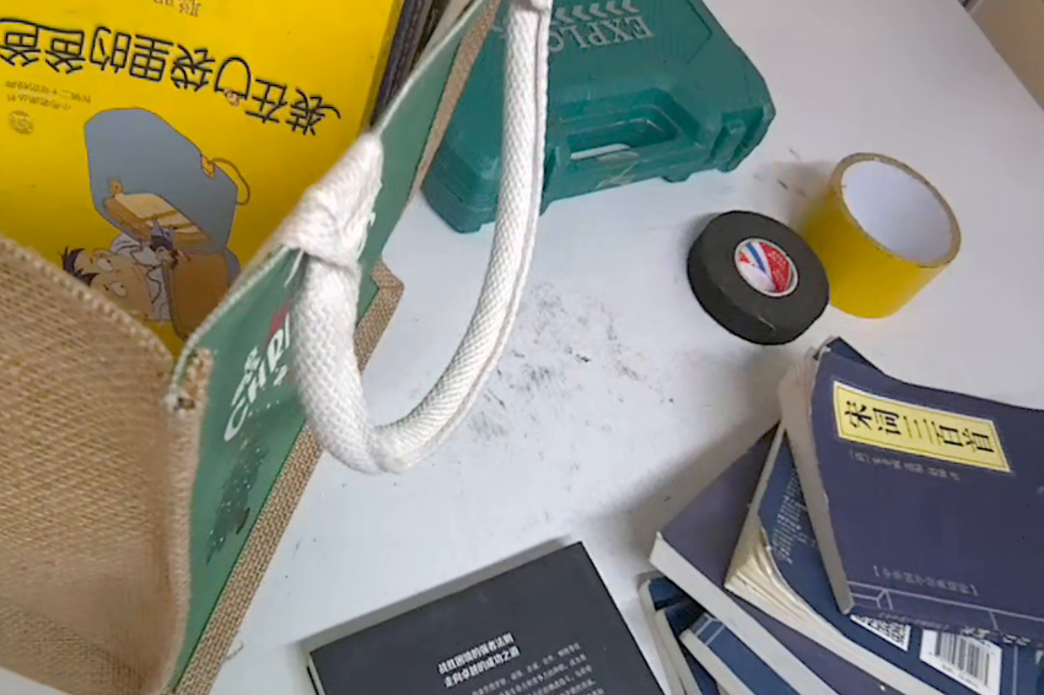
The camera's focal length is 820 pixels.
The camera is separated from the navy book near <986, 511> by 387 millimeters.
Between the green case near <658, 97> and the black tape roll near <757, 276>, the distance is 123 millimeters.
Measured from the camera, the green case near <658, 97> is 519 millimeters away.
The span of the black tape roll near <757, 276> from edge to edge is 85 millimeters.
